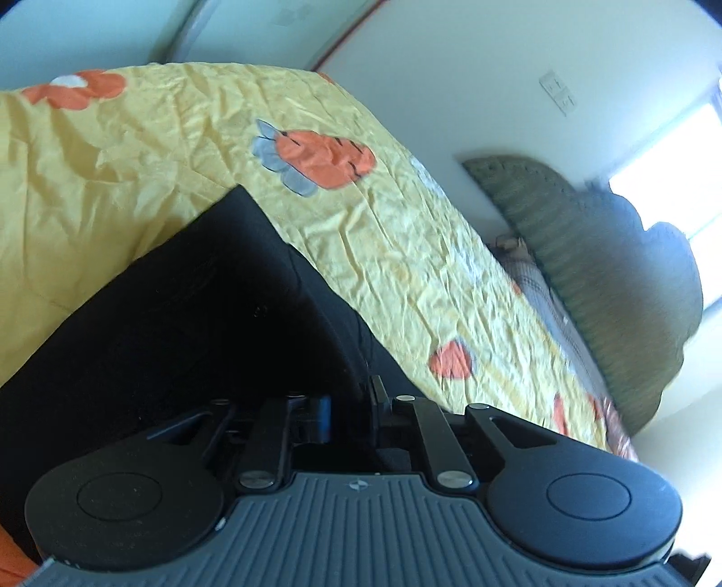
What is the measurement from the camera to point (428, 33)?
3.310 feet

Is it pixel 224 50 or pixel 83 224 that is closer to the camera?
pixel 83 224

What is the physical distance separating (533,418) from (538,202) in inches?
43.05

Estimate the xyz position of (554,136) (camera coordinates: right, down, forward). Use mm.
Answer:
(801, -670, 1071)

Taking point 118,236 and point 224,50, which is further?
point 224,50

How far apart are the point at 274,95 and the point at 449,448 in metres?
0.412

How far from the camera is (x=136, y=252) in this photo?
155mm

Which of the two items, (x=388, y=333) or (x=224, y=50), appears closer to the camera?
(x=388, y=333)

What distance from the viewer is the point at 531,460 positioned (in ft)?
0.200

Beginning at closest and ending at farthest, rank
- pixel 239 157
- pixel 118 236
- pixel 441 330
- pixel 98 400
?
pixel 98 400, pixel 118 236, pixel 239 157, pixel 441 330

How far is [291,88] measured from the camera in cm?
39.2

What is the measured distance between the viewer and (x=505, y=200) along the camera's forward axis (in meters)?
1.254

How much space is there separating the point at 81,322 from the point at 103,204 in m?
0.084

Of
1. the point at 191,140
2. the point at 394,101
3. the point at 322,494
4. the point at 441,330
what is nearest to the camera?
the point at 322,494

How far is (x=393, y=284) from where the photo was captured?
32.6 centimetres

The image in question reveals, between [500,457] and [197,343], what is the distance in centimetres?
12.8

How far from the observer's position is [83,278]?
12.7 cm

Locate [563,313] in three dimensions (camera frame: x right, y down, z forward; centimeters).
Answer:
(91.0, 5.3, 128.2)

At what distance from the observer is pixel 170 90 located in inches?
8.63

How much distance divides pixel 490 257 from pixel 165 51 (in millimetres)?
907

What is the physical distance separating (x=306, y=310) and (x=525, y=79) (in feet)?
4.586

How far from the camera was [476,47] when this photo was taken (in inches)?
38.87

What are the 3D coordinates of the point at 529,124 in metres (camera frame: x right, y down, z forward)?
(0.692, -0.711, 1.086)
